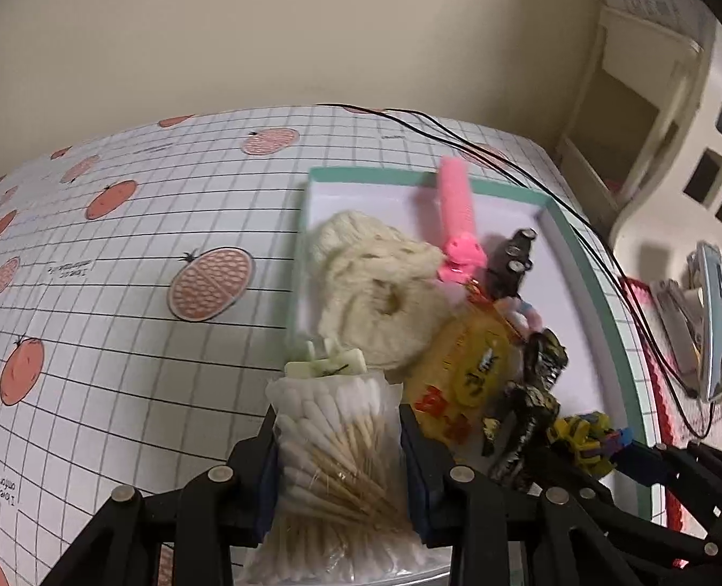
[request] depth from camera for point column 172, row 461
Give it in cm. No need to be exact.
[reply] about 14 centimeters
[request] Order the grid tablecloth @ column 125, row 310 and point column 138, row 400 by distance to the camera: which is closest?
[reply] point column 138, row 400
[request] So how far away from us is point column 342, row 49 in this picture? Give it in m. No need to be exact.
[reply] about 0.36 meters
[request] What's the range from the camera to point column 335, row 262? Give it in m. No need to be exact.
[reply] about 0.19 meters
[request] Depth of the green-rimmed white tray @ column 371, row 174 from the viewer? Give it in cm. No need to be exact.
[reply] about 26 centimeters
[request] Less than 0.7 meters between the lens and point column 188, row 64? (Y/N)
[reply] Y
